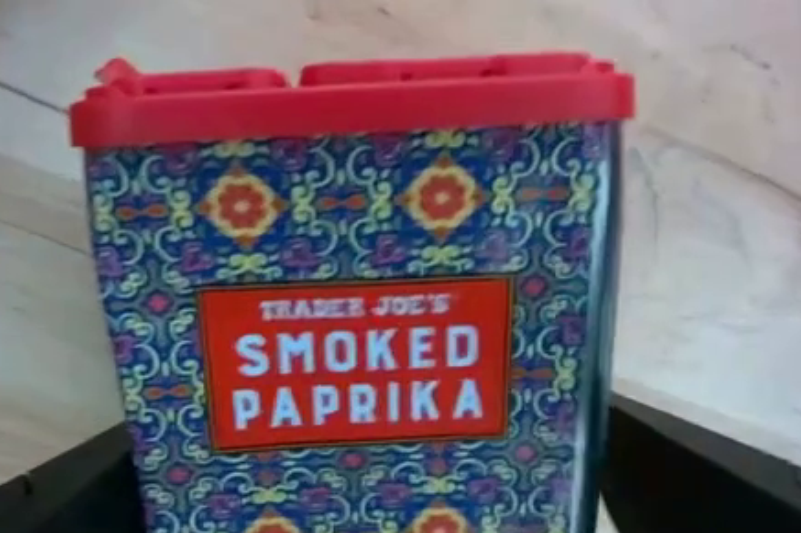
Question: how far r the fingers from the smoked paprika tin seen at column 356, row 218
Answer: ~5.6 centimetres

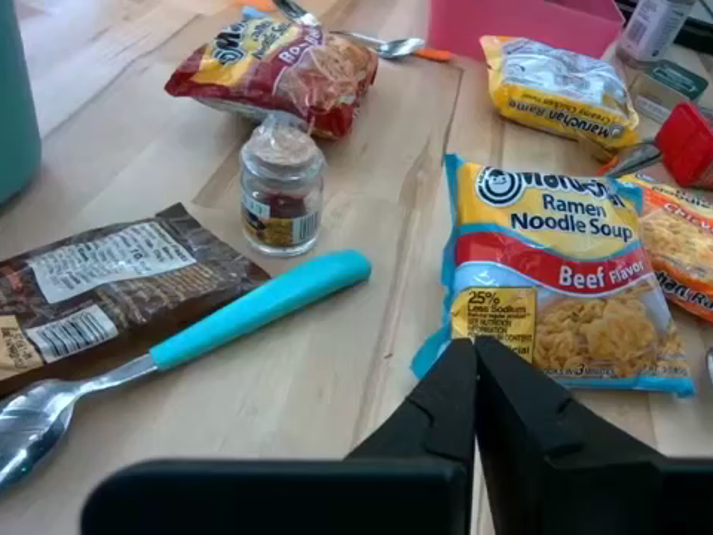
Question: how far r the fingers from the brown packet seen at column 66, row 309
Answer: ~16.8 centimetres

